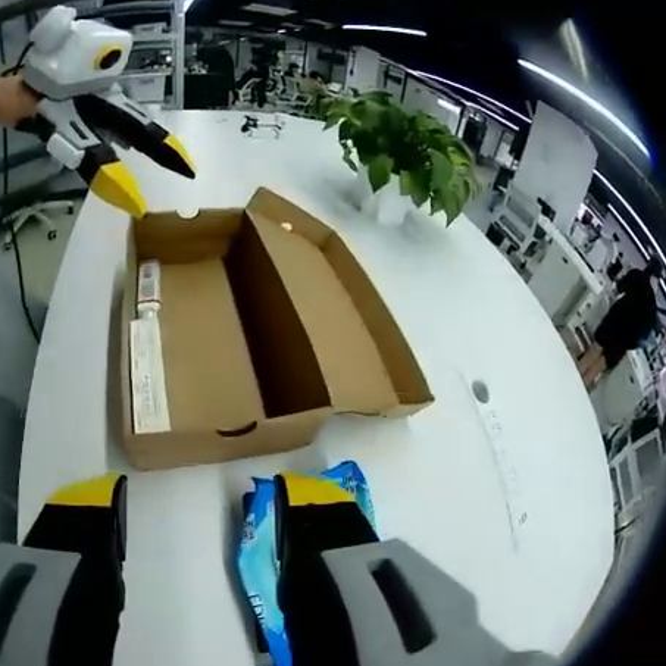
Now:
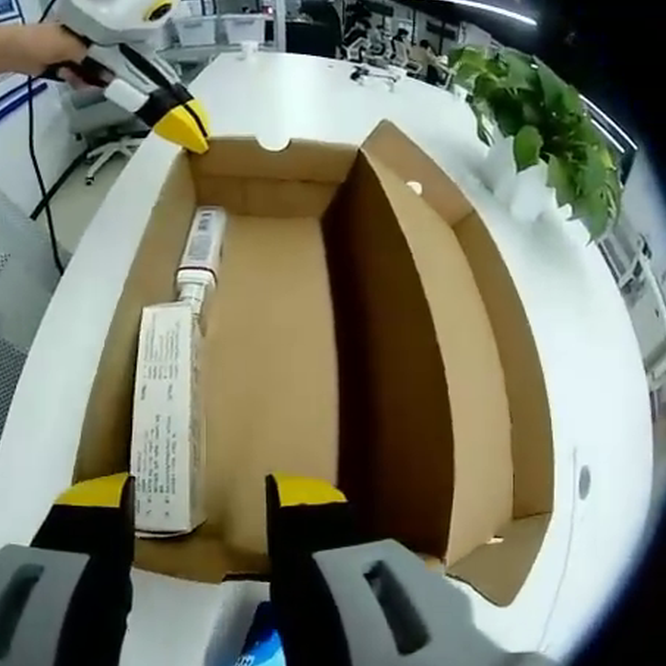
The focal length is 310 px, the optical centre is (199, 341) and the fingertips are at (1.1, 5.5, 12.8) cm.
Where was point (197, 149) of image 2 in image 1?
[138, 216]
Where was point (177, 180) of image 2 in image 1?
[129, 242]
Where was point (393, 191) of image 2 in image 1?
[269, 238]
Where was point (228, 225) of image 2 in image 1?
[162, 272]
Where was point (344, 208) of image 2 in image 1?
[239, 250]
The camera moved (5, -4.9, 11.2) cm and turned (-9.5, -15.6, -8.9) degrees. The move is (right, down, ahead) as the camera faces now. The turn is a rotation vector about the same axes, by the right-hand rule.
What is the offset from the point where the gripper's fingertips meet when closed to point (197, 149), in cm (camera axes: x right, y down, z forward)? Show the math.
Same point in image 1: (138, 216)
Lens distortion: too large to triangulate
Estimated depth ≈ 21.9 cm
Right of the camera ≈ -0.1 cm
Down from the camera ≈ -15.8 cm
From the fingertips = (right, down, depth) − fingertips = (-0.1, -15.8, 21.9) − (1.1, 5.5, 12.8) = (-1.2, -21.3, 9.1) cm
If I closed now, would that point be between the fingertips? no
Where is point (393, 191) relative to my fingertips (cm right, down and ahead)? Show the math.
Same point in image 1: (269, 238)
Lens distortion: too large to triangulate
Estimated depth ≈ 17.5 cm
Right of the camera ≈ 14.2 cm
Down from the camera ≈ -11.0 cm
From the fingertips = (right, down, depth) − fingertips = (14.2, -11.0, 17.5) − (1.1, 5.5, 12.8) = (13.1, -16.5, 4.7) cm
If I closed now, would that point be between the fingertips? no
